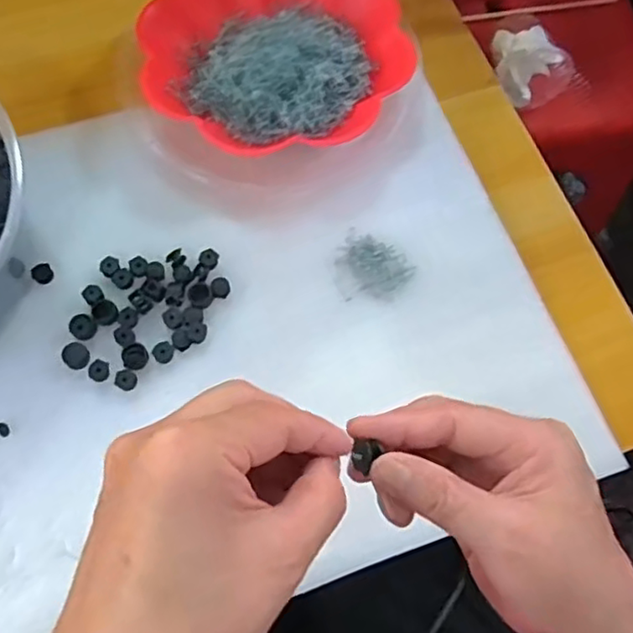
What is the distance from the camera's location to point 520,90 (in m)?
0.583

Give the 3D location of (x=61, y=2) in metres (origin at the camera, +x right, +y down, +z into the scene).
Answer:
(-0.292, -0.359, 0.690)

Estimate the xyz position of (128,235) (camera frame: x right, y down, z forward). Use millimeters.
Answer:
(-146, -63, 478)

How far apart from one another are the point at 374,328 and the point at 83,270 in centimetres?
22.2

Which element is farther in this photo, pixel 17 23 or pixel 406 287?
pixel 17 23

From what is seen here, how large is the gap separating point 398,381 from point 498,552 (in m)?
0.208

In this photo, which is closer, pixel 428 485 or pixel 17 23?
pixel 428 485

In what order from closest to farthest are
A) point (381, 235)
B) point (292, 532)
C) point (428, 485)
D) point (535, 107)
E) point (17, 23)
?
point (292, 532) < point (428, 485) < point (381, 235) < point (535, 107) < point (17, 23)

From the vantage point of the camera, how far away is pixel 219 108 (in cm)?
48.9

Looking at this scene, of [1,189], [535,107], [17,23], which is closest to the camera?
[1,189]

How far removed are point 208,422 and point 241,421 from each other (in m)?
0.012

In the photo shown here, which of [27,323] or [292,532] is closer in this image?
[292,532]

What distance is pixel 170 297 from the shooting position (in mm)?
449

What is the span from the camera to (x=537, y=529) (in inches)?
10.23

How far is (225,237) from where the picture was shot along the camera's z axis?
47.3 cm

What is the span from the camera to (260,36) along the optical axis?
50.1cm

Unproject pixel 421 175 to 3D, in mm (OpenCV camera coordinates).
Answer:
(83, -113, 505)

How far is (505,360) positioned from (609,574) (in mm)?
208

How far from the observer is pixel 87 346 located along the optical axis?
0.438 metres

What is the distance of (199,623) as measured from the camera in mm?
193

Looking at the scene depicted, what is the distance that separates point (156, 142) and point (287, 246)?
0.137 metres

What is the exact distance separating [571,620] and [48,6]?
0.754 meters

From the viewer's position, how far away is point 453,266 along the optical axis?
47.7 cm
